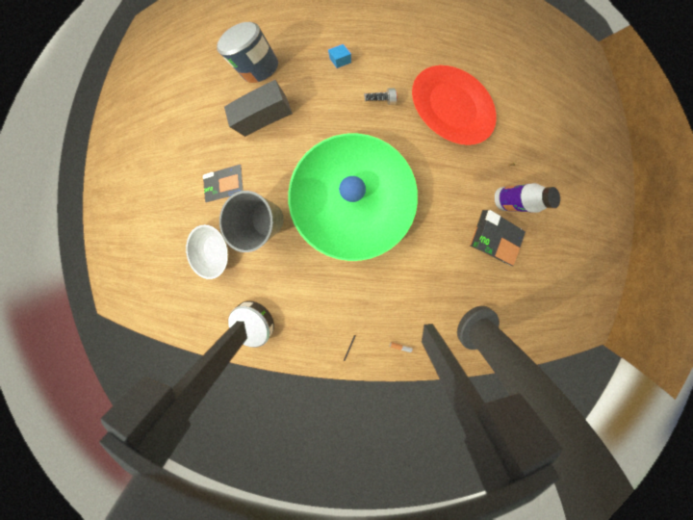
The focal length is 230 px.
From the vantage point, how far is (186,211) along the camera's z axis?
1.205 feet

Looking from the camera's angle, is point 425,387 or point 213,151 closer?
point 213,151

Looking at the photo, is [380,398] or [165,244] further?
[380,398]

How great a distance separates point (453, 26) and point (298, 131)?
41.9cm

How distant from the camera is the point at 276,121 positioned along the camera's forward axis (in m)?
0.330

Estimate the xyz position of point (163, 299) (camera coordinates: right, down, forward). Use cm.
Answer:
(-42.9, 9.1, 41.1)

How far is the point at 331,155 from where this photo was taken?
322mm

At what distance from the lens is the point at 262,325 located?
368 millimetres

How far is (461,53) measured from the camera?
27.9 cm

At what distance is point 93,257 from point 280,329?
69.2 centimetres

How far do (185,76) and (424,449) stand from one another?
2943mm

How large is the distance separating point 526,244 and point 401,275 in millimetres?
269

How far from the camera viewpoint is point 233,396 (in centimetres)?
160.2

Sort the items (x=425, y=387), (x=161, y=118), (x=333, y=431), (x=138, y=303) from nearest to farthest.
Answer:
(x=161, y=118) → (x=138, y=303) → (x=425, y=387) → (x=333, y=431)

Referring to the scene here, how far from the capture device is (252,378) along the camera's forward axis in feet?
5.039

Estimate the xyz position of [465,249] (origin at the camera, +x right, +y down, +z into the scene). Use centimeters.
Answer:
(20.6, -1.8, 36.1)

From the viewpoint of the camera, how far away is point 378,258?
0.371 metres
